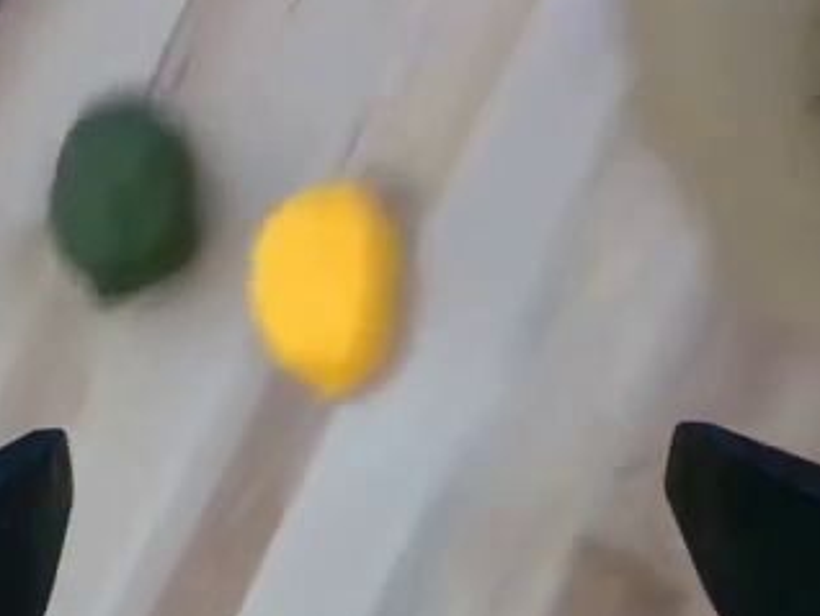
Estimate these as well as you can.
Please check if the yellow toy lemon's width goes beyond 70mm. True or false?
Answer:
false
How far does the yellow toy lemon lie from the point of view of this shot?
Answer:
Maybe 269mm.
How long is the yellow toy lemon in actual size?
Answer:
Somewhere around 70mm.
